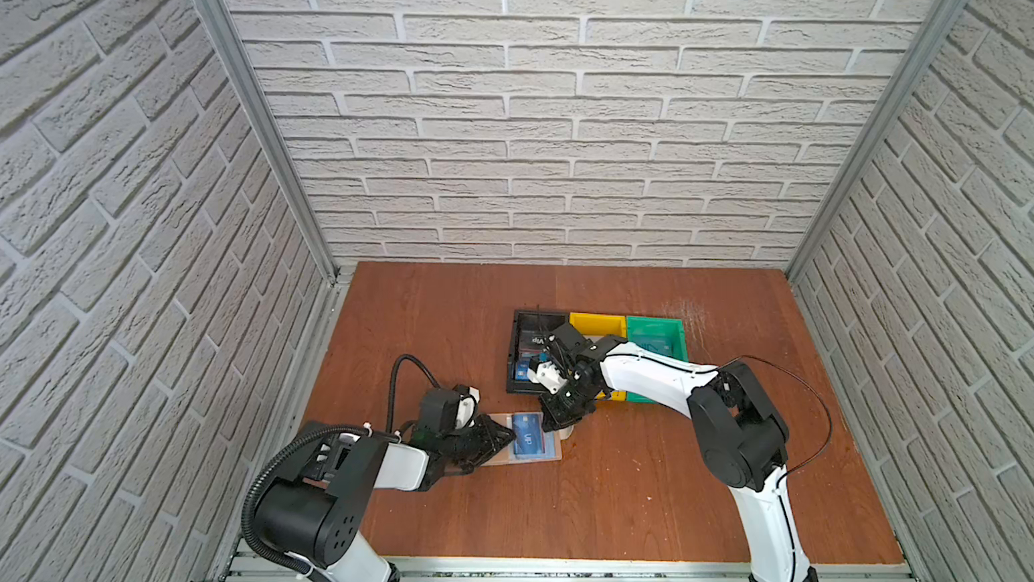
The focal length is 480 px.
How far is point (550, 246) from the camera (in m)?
1.24
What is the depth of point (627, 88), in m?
0.93
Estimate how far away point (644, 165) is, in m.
1.06
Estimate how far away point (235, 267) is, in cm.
88.5
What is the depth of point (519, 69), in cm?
90.0
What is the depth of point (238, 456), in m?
0.90
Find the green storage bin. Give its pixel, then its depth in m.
(662, 334), 1.186 m
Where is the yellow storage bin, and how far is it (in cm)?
(609, 325), 104.3 cm
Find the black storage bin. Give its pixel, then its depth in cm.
(530, 330), 109.6 cm
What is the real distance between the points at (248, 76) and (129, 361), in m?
0.55
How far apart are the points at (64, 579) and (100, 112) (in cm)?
55.9
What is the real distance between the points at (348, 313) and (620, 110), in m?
0.76
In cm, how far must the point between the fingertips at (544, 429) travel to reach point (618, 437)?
14.7
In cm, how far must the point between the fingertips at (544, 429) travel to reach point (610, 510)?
19.3
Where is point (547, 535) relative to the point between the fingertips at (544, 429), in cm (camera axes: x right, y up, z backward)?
0.4, -15.7, 11.7
